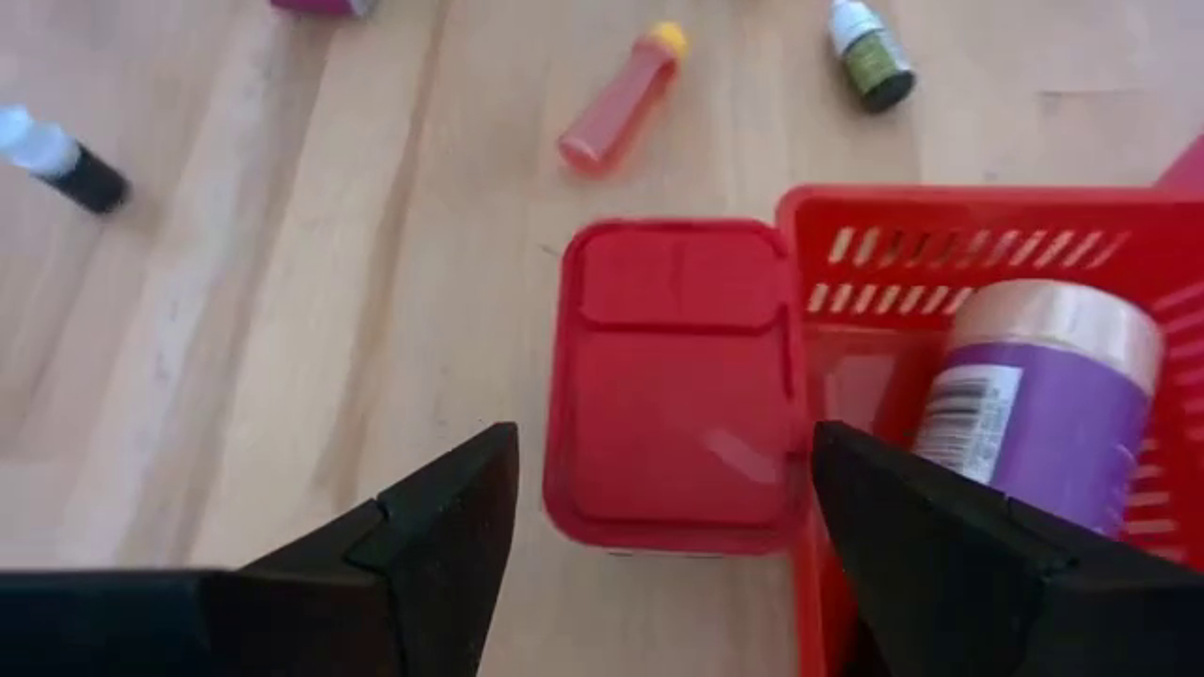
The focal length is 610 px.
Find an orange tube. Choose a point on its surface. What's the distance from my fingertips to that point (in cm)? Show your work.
Where the fingertips would meet: at (663, 446), depth ≈ 10.9 cm
Orange tube: at (619, 98), depth ≈ 22.1 cm
Ahead = object depth − fingertip depth = 22.1 − 10.9 = 11.2 cm
Right of the fingertips ≈ -0.5 cm
Down from the fingertips ≈ -10.8 cm
Distance = √(ahead² + right² + down²) = √(11.2² + (-0.5)² + (-10.8)²) = 15.6 cm
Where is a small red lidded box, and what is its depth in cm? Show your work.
Pixel: (676, 384)
Edges: (669, 549), (695, 219)
Size in the image = √((695 − 669)² + (549 − 219)²) = 331 px
Actual size ≈ 6.5 cm
Distance from the camera = focal length × actual size ÷ size in the image = 610 × 6.5 ÷ 331 = 12.0 cm
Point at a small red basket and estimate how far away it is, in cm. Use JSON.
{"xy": [885, 247], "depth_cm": 16.3}
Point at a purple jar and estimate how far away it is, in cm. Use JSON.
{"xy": [1035, 397], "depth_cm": 14.1}
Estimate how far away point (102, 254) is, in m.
0.227
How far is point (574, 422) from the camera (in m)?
0.112
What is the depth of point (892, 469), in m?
0.083
